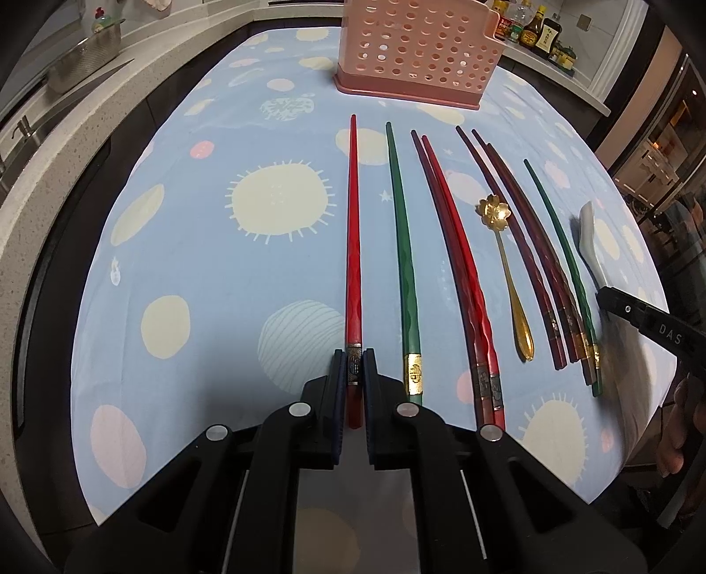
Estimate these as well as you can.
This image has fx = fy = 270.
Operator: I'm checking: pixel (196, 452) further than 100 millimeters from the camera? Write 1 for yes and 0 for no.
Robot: 0
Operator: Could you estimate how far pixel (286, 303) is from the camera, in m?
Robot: It's roughly 0.134 meters from the lens.
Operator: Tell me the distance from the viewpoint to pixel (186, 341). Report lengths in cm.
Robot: Depth: 11.8 centimeters.
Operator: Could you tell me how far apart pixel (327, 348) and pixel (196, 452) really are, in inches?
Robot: Roughly 3.2 inches.
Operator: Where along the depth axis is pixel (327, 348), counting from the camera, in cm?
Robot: It's 12.7 centimeters away.
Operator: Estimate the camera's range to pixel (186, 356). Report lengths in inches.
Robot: It's roughly 4.5 inches from the lens.
